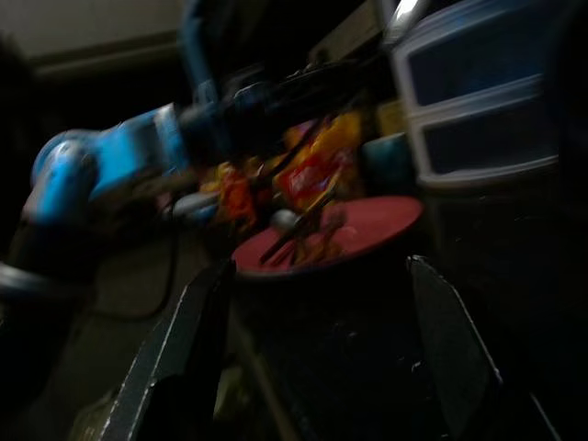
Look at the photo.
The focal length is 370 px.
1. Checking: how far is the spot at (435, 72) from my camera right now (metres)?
0.510
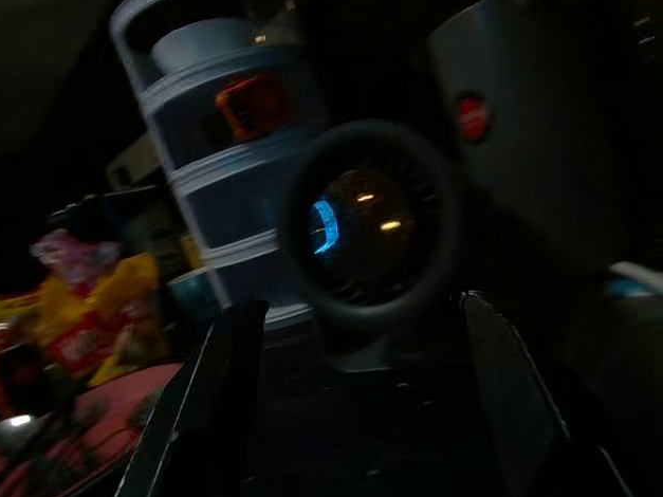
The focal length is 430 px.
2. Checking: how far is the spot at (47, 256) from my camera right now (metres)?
0.564
